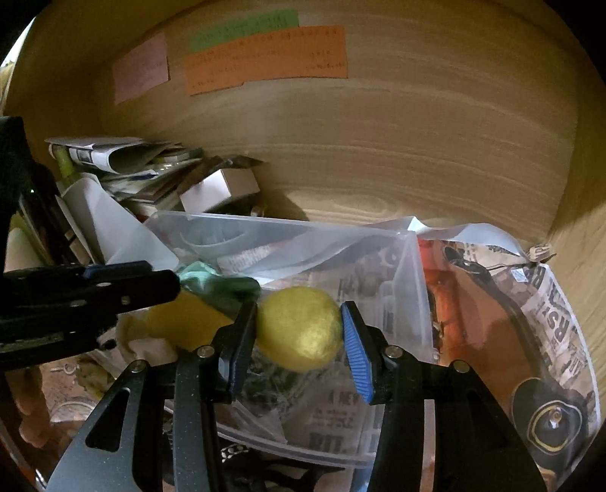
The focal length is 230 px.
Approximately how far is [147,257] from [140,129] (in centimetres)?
22.9

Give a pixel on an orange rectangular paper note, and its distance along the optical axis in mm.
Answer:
(264, 58), 190 mm

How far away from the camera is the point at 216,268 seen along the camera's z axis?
252mm

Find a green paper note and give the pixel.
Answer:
(244, 30)

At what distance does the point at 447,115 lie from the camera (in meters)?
0.17

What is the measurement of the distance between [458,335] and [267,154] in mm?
290

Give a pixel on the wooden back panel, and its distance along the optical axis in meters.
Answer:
(378, 151), 0.227 meters

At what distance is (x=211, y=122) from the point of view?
0.26 metres

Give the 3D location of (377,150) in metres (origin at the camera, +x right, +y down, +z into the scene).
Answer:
(0.087, -0.110, 0.228)

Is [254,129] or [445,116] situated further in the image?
[254,129]

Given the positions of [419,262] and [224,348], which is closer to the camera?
[224,348]

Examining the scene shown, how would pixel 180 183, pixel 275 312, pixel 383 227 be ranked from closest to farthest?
pixel 275 312 → pixel 180 183 → pixel 383 227

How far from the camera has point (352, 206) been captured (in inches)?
11.07

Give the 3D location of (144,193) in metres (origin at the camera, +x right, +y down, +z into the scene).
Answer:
(-0.170, -0.064, 0.214)

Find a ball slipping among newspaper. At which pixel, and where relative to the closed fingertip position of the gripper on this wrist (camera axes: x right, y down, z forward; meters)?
(300, 328), offset (0.000, -0.002, -0.028)

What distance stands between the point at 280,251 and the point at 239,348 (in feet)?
0.50

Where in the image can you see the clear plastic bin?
(412, 302)

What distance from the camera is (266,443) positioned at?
0.237ft

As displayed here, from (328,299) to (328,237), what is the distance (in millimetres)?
83

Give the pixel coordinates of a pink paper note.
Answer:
[141,68]

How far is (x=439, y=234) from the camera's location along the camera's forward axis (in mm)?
258

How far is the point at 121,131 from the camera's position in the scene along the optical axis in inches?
11.51

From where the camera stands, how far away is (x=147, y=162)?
0.790 ft
